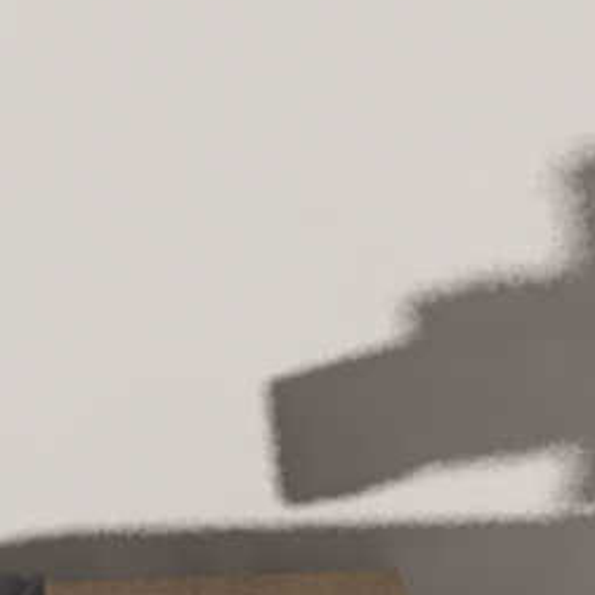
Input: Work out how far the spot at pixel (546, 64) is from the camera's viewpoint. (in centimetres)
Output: 16.2 centimetres
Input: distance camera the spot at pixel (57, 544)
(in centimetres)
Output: 17.6 centimetres
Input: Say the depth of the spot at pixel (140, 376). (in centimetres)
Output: 16.8 centimetres
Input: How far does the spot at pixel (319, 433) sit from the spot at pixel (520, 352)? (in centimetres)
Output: 3.3 centimetres
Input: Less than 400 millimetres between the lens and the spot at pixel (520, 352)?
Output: Yep
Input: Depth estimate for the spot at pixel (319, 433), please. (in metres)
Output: 0.177 metres
